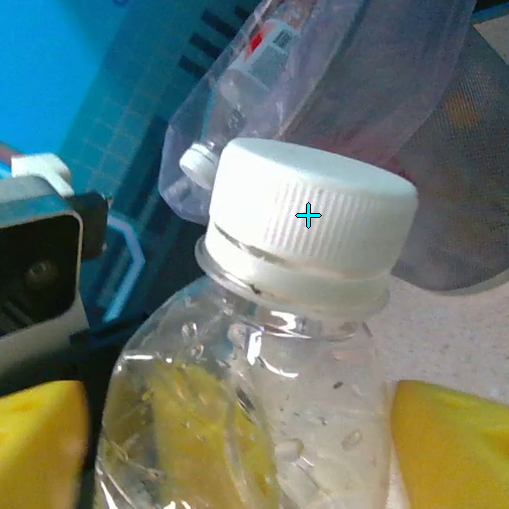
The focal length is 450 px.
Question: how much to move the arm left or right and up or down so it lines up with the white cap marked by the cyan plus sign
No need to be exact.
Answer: 12 millimetres to the right; 41 millimetres up

